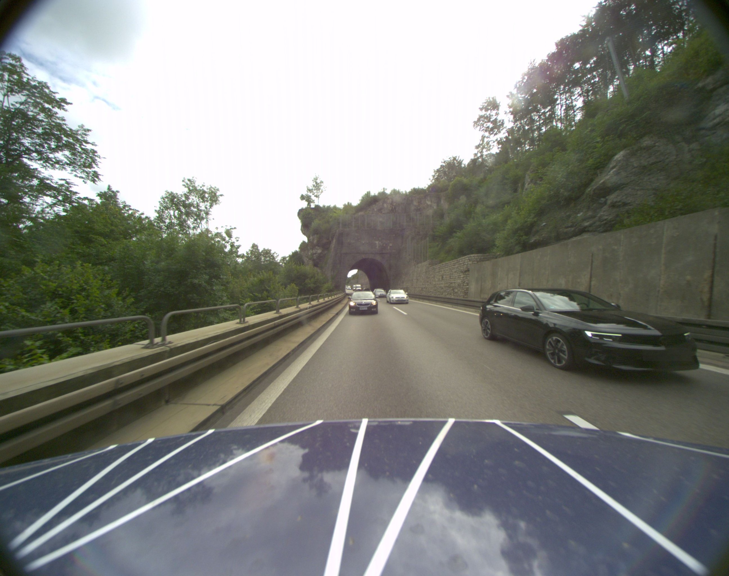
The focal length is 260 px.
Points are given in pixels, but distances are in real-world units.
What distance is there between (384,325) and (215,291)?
29.8 feet

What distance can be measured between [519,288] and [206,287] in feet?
52.2

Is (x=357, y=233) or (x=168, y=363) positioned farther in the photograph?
(x=357, y=233)

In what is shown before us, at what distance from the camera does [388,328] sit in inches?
423

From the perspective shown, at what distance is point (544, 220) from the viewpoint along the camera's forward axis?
14.5 meters

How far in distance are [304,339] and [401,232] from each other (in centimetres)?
4810

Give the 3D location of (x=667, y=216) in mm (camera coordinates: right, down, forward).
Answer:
(9221, -2260, 7837)

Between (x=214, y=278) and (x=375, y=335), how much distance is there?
36.5 ft

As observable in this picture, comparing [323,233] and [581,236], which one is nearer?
[581,236]

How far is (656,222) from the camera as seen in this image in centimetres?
809

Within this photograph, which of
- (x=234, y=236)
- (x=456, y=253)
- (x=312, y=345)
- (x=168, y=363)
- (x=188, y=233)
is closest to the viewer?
(x=168, y=363)

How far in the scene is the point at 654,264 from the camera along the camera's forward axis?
6.65 m

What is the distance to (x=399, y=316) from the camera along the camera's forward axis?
14812mm

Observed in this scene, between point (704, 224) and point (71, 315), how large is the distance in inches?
755

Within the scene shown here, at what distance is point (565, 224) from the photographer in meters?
13.1

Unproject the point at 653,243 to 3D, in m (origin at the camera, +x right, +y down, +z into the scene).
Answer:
(7.51, -1.22, 6.68)

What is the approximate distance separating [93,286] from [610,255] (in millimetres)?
18051

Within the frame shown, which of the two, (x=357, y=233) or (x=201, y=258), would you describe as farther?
(x=357, y=233)

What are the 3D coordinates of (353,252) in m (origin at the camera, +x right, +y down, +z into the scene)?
(-2.64, -8.10, 53.55)

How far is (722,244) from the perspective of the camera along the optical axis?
5.41 m

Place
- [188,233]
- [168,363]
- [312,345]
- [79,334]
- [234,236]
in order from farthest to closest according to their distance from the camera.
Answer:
1. [188,233]
2. [234,236]
3. [79,334]
4. [312,345]
5. [168,363]

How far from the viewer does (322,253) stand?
59.4 m

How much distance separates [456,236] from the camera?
42.3m
